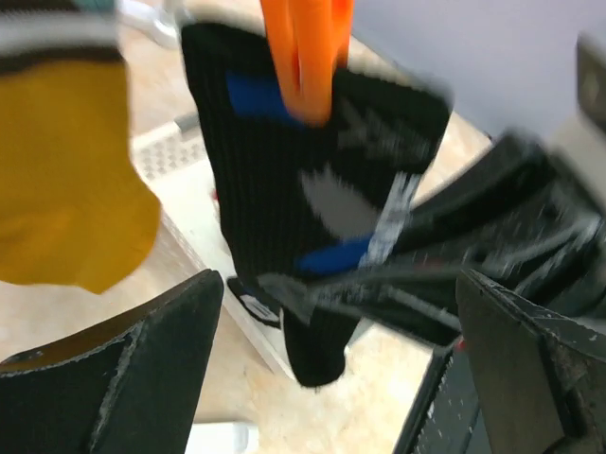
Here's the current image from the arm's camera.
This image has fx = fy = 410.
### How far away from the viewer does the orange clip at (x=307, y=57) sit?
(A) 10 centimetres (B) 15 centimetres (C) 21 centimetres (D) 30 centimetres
(A)

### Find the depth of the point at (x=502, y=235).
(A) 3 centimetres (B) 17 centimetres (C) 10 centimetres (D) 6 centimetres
(B)

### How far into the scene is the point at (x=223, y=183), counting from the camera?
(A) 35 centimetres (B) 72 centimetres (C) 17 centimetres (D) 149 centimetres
(C)

